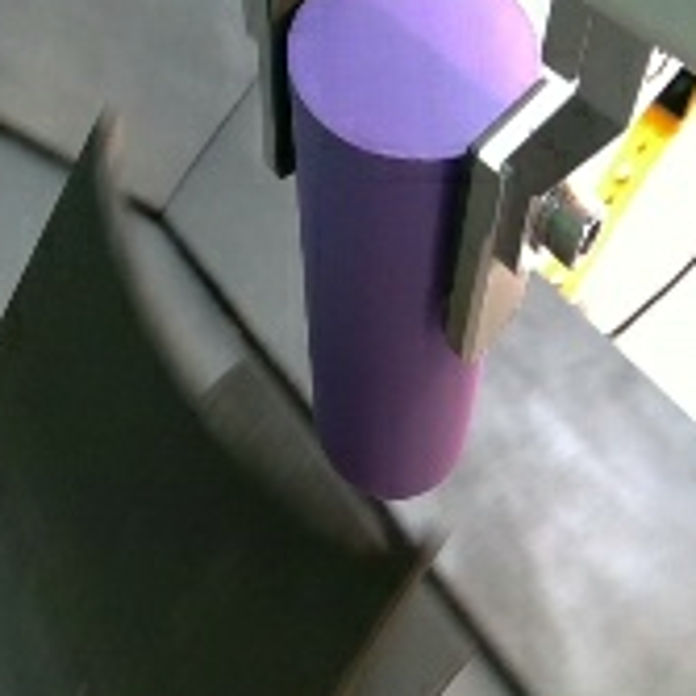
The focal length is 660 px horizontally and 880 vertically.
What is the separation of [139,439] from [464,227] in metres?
0.08

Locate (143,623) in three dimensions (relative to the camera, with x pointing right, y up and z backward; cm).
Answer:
(-4.4, -4.4, -13.9)

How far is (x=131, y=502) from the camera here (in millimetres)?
145

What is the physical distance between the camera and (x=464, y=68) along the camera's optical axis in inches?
4.85

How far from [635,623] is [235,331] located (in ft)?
0.86

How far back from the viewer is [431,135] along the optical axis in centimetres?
11.4

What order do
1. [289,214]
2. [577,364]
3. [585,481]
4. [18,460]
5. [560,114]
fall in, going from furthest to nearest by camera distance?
[289,214] → [577,364] → [585,481] → [18,460] → [560,114]

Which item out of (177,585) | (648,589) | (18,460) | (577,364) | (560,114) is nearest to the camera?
(560,114)

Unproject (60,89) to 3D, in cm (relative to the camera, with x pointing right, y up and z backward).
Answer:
(-17.5, 11.8, -39.4)

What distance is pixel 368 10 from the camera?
0.430 ft

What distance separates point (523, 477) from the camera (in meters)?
0.38

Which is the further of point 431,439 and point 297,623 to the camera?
point 431,439

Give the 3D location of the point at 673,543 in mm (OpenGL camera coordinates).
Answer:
(181, -82, -363)

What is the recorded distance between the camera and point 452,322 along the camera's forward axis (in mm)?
127

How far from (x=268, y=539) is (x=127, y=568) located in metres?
0.04

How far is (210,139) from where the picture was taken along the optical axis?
521 mm

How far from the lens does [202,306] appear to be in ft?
1.35

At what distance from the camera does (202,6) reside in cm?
51.3

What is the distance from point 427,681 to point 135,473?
4.17 inches

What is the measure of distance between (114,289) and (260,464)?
0.176 feet

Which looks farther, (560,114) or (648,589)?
(648,589)

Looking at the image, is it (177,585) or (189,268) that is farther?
(189,268)
